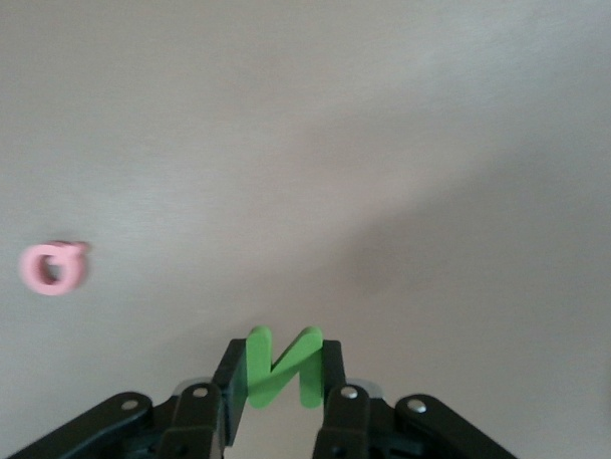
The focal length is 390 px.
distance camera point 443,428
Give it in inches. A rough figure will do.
4

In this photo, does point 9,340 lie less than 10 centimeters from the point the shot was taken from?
no

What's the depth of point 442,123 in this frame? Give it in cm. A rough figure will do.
23

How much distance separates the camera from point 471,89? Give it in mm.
222

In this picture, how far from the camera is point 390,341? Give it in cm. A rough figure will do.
25

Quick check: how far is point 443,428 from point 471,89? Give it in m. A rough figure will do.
0.19

